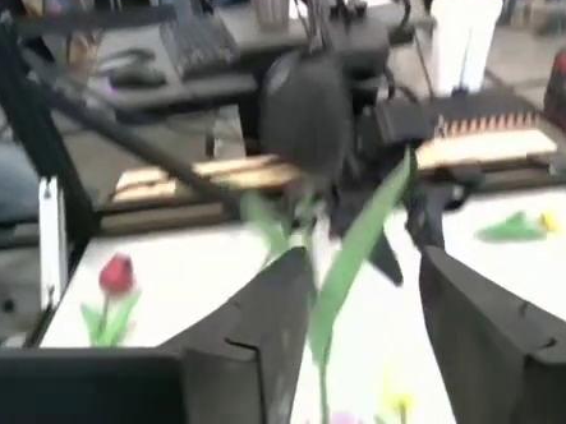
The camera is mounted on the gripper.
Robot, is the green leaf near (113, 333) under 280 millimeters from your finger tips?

No.

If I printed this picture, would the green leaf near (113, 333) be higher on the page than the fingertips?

No.

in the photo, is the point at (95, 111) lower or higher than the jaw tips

Higher.

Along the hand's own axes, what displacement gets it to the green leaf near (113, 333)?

Left 246 millimeters; down 244 millimeters; forward 271 millimeters.

